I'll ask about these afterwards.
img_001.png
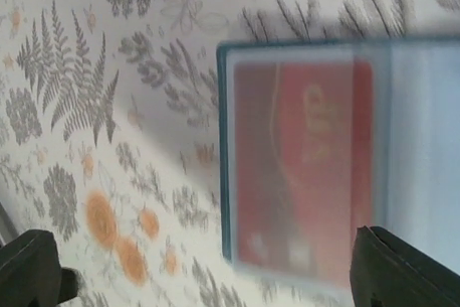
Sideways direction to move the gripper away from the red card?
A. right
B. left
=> B. left
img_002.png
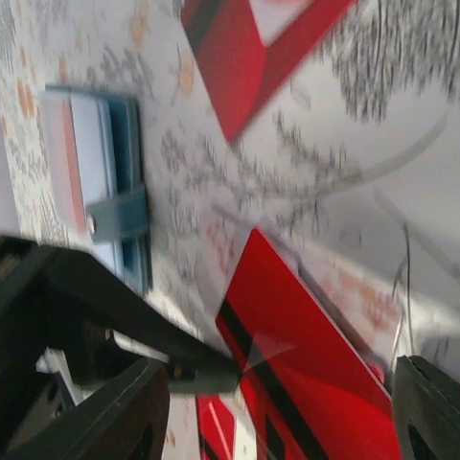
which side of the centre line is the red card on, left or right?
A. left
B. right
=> B. right
